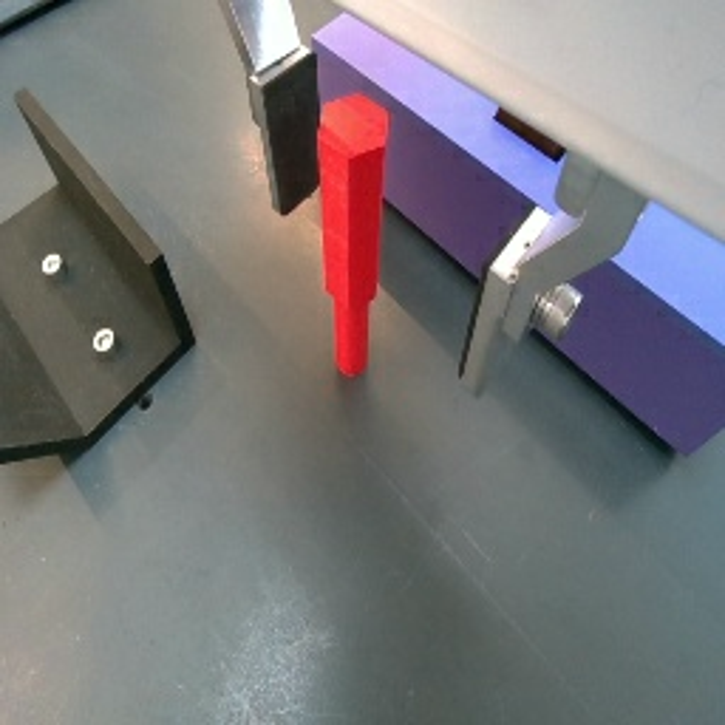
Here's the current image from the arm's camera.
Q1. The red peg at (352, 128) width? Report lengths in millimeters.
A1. 18mm

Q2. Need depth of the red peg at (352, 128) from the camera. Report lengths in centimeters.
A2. 12.8cm

